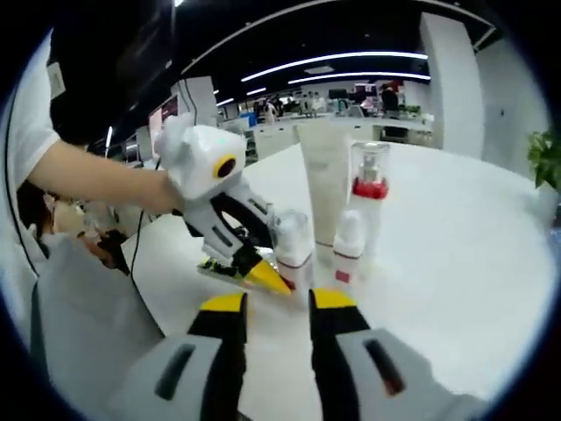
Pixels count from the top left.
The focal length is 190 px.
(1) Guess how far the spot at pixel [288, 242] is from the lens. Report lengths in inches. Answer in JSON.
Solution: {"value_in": 5.7}
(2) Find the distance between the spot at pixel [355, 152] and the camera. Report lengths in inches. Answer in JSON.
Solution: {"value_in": 6.7}
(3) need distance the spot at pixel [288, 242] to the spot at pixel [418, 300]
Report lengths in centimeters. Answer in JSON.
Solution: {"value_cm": 18.6}
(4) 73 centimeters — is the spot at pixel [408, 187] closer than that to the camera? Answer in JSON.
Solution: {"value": true}
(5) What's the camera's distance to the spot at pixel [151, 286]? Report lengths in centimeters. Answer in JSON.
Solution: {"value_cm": 25.1}
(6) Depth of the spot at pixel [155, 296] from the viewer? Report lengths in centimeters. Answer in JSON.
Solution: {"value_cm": 23.0}
